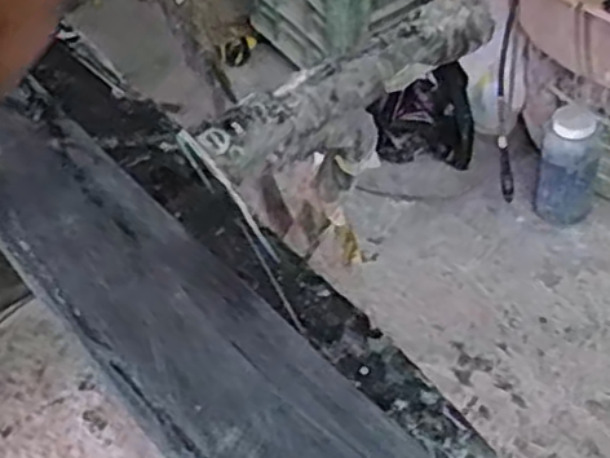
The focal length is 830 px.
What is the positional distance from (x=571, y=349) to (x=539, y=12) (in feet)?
1.640

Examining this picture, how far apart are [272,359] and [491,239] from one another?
117.3 cm

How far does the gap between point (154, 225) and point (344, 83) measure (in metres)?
0.149

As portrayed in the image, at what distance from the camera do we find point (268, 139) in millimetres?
369

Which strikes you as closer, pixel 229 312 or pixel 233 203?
pixel 229 312

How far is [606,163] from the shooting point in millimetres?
1307

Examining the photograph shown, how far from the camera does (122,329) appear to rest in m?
0.227

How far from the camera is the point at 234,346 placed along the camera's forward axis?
9.03 inches

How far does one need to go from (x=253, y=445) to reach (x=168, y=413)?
0.075 feet

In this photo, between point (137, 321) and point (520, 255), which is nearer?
point (137, 321)

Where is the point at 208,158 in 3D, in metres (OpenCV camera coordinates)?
(-0.040, -0.029, 0.351)

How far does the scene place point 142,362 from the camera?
219mm

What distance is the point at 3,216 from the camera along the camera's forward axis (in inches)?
9.89

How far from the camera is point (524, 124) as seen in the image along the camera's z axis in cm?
145.7

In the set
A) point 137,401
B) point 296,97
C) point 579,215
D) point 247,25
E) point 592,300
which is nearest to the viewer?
point 137,401

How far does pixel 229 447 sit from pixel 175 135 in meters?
0.180

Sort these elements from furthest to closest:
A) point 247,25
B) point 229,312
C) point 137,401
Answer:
point 247,25
point 229,312
point 137,401

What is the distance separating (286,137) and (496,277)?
972mm

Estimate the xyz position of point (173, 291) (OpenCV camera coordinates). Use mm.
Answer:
(-38, 18, 241)

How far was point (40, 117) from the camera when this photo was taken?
0.295m

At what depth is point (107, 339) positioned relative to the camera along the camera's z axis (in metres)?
0.223

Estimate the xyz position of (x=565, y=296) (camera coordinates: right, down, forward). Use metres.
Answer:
(0.393, 0.103, 1.244)

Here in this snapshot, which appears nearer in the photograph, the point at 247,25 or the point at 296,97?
the point at 296,97
